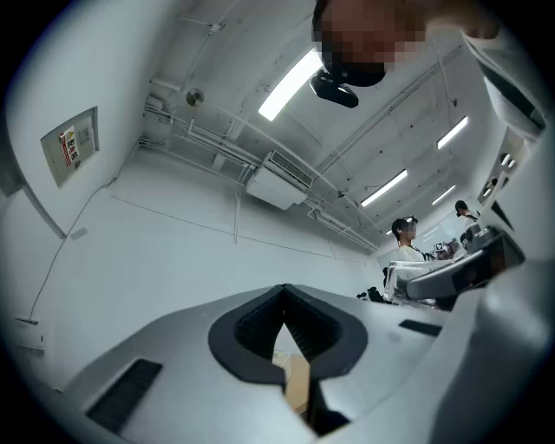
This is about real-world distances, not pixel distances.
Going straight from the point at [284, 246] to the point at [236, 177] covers 1.54 m.
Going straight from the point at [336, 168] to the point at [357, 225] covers 3.14 m.
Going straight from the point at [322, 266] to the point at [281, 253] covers 1.12 m.
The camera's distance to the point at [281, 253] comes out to 2.12 m.
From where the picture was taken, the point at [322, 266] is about 2.65 m away.
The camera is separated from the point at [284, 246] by 2.26 m.
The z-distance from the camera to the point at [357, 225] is 4.91 m.
